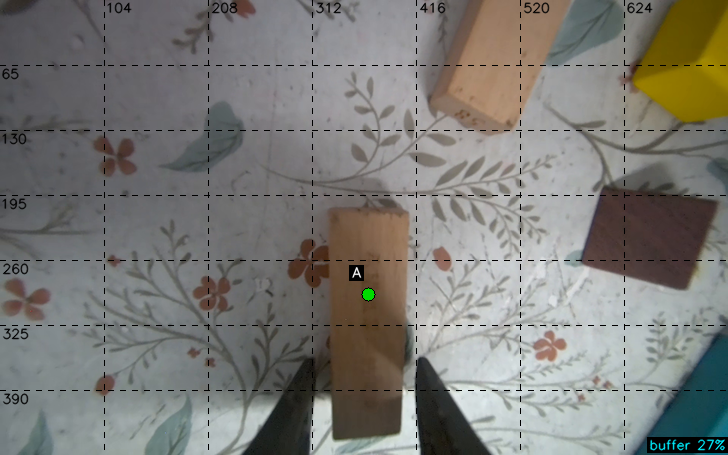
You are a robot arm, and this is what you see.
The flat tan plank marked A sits 34 mm from the gripper's fingertips.
